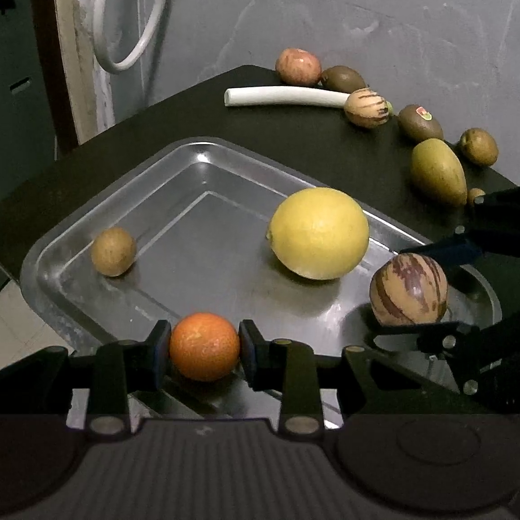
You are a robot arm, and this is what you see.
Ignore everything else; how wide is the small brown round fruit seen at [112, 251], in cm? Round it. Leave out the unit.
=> 3
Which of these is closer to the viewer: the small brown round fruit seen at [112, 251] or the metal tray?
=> small brown round fruit
